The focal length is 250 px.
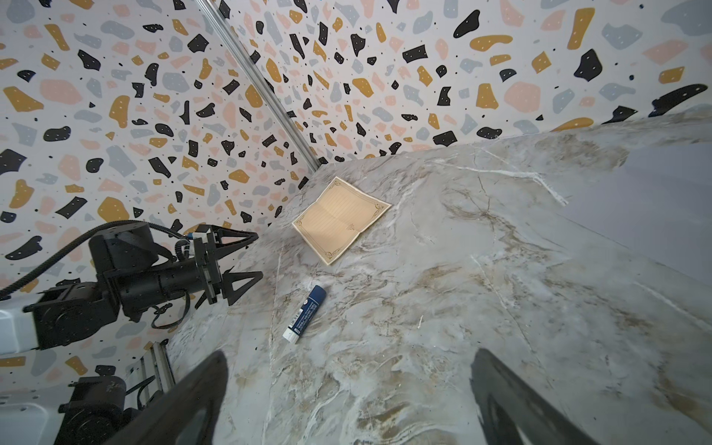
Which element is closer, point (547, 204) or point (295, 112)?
point (547, 204)

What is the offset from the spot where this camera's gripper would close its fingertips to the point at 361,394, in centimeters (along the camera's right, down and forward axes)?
(1.4, 15.5, 22.1)

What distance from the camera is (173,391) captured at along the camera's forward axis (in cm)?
7.2

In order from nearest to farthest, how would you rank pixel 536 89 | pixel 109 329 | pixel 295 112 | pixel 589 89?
1. pixel 589 89
2. pixel 536 89
3. pixel 109 329
4. pixel 295 112

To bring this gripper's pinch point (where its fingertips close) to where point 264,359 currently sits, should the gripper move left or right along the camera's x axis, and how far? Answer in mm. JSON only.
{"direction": "left", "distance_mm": 150}

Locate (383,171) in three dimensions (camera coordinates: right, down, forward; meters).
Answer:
(0.090, -0.122, 0.672)

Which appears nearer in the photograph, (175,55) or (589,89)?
(589,89)

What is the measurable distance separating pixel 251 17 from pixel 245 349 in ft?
2.59

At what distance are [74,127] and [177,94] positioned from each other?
237 millimetres

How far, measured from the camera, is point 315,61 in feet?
2.22

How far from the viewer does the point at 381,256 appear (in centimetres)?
46.1

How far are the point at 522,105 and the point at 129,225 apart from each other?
71.2cm

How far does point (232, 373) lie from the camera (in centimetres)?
45.7

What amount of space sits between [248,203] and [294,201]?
0.509 feet

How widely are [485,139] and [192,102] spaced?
800 millimetres

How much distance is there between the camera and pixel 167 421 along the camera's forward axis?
0.211 ft

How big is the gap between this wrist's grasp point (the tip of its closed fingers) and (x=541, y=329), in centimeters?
27.0

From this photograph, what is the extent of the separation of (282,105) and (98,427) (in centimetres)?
84.5

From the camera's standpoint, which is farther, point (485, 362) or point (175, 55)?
point (175, 55)

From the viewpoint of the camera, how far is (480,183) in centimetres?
45.3

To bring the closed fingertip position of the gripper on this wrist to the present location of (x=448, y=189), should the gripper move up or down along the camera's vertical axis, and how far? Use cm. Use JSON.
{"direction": "up", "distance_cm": 10.6}

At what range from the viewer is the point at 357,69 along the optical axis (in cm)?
62.3

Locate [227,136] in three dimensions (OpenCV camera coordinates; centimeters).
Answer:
(-39.3, -25.0, 79.9)

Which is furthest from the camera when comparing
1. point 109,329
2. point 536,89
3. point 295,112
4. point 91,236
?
point 295,112

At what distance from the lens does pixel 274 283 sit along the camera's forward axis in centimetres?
58.3

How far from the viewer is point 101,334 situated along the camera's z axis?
2.057 ft

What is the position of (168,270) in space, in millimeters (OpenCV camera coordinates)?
(-294, 76, 405)
